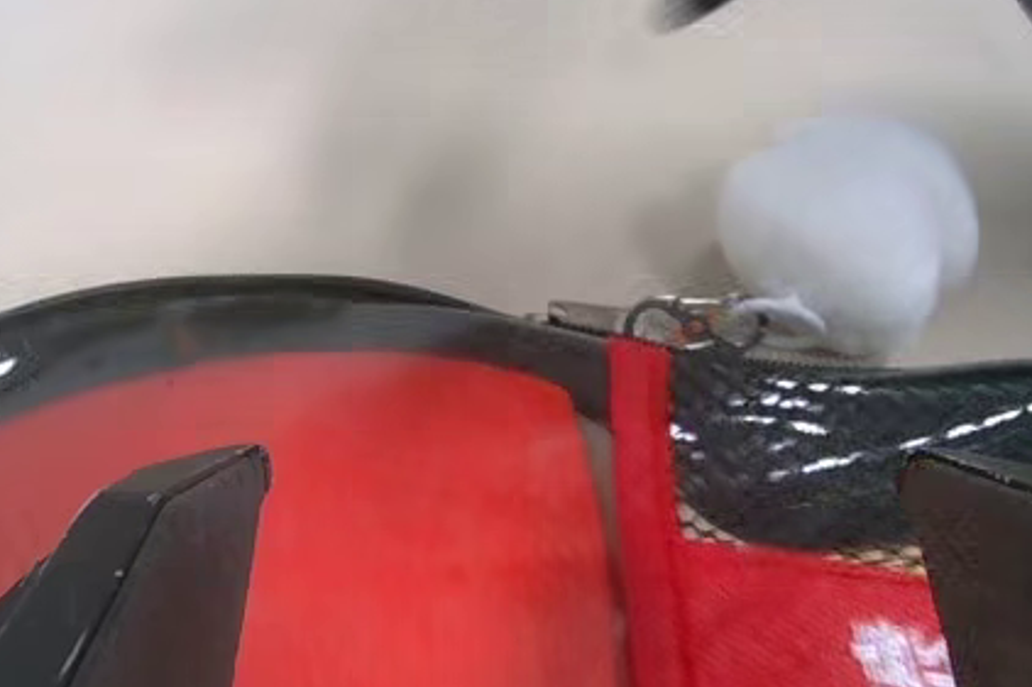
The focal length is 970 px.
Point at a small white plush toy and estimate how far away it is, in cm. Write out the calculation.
Position in the image: (847, 221)
Endpoints: (720, 238), (976, 238)
Size in the image = 976 − 720 = 256 px
Actual size ≈ 5.7 cm
Depth = focal length × actual size / size in the image = 970 × 5.7 / 256 = 21.6 cm
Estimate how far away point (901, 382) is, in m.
0.182
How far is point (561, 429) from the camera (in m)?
0.189
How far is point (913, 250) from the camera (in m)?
0.203
